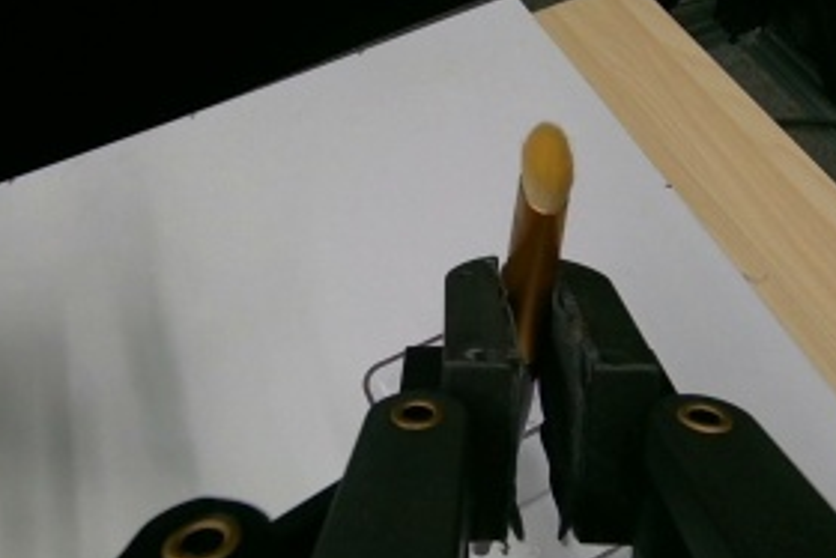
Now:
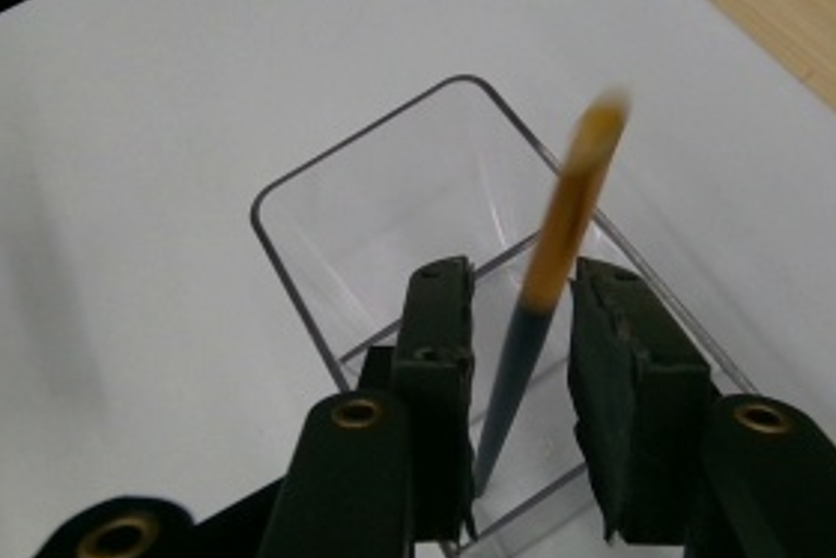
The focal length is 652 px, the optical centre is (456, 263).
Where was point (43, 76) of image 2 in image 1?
[166, 193]
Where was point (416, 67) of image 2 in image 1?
[464, 232]
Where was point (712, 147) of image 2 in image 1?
[682, 333]
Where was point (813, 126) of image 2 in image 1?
[760, 327]
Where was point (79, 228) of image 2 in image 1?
[186, 326]
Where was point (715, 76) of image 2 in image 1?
[691, 275]
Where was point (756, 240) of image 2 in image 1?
hidden
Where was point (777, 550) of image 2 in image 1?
on the gripper
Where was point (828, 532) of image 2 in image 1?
on the gripper
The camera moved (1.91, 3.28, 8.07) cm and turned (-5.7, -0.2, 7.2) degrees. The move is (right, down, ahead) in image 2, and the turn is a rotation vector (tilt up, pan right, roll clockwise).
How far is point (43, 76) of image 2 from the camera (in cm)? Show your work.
In image 1: (166, 193)
Lens distortion: small
Corrected for the turn = (166, 193) rotated by (5.7, 0.2, -7.2) degrees = (154, 164)
Parallax in x = 154 - 43 = 111 px
Pixels from centre = 154 - 456 = -302 px
Depth = (focal length · move right - pixels from centre · move ahead) / parallax = (652 · 1.91 - (-302) · 8.07) / 111 = (1245.32 - (-2437.14)) / 111 = 3682.46 / 111 = 33.2 cm
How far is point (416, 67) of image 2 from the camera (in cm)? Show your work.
In image 1: (464, 232)
Lens distortion: small
Corrected for the turn = (464, 232) rotated by (5.7, 0.2, -7.2) degrees = (458, 166)
Parallax in y = 166 - 67 = 99 px
Pixels from centre = 166 - 263 = -97 px
Depth = (focal length · move down - pixels from centre · move ahead) / parallax = (652 · 3.28 - (-97) · 8.07) / 99 = (2138.56 - (-782.79)) / 99 = 2921.35 / 99 = 29.5 cm
